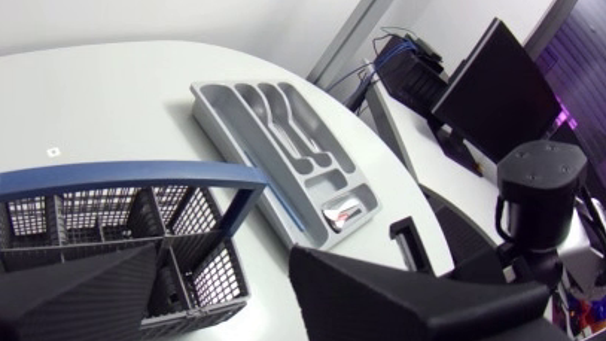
Prompt: Depth of the basket at (110, 224) from the viewer? Report lengths in centimeters.
Response: 33.9

Prompt: Need depth of the spot at pixel (313, 20) from the camera. Report lengths in centimeters.
Response: 114.1

Prompt: Quick sanity check: the spot at pixel (146, 182) more than 35 centimetres out from the camera? Yes or no?
Response: no

Prompt: I need the actual distance from the basket at (110, 224) to the spot at pixel (355, 167), not the on-screen one. Report lengths in centimeters.
Response: 49.9

Prompt: Distance of the spot at pixel (313, 20) relative to the spot at pixel (346, 206)? Report lengths in centimeters.
Response: 77.2

Prompt: Could you estimate how far the spot at pixel (113, 201) is from the camera? Report lengths in centimeters.
Response: 31.7

Prompt: Let me know the depth of the spot at pixel (355, 167). Report lengths in centimeters.
Response: 70.8

